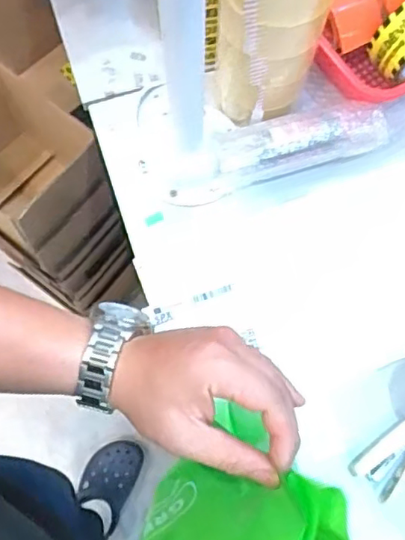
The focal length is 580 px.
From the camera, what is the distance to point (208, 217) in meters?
0.652

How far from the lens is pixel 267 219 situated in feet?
2.129

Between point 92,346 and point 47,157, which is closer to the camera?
point 92,346

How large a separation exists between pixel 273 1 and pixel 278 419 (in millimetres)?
340

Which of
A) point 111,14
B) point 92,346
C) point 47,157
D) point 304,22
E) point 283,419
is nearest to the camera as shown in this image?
point 283,419

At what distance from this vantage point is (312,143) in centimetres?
61.8

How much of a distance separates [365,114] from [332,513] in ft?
1.477

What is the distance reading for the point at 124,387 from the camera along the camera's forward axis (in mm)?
348

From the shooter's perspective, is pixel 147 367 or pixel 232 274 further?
pixel 232 274

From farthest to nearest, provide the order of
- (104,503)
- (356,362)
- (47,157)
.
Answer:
(104,503) → (47,157) → (356,362)

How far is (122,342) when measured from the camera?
0.360 meters

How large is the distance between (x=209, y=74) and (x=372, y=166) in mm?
221

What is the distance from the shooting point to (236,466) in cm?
33.5

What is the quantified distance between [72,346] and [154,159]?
35.2 cm

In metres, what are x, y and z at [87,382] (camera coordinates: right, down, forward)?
(-0.069, 0.068, 0.353)

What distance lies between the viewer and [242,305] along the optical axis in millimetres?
627

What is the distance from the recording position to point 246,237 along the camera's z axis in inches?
25.43

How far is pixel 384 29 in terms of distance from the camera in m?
0.615

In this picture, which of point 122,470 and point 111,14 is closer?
point 111,14

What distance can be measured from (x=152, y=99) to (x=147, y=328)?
0.387 meters

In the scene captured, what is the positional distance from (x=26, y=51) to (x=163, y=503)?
81.8cm

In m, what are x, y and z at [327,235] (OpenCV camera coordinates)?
(0.139, -0.038, 0.647)

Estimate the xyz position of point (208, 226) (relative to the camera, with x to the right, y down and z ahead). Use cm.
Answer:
(0.7, -4.8, 64.9)
